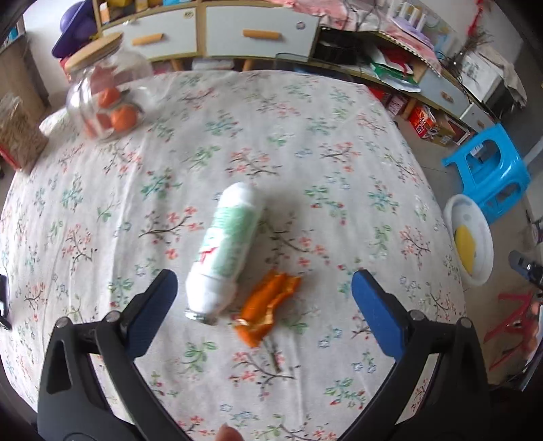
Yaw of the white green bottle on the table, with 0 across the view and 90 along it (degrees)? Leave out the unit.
74
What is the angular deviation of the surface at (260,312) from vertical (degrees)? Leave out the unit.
88
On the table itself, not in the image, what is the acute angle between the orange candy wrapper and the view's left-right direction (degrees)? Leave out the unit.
58
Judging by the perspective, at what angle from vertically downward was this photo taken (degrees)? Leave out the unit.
24
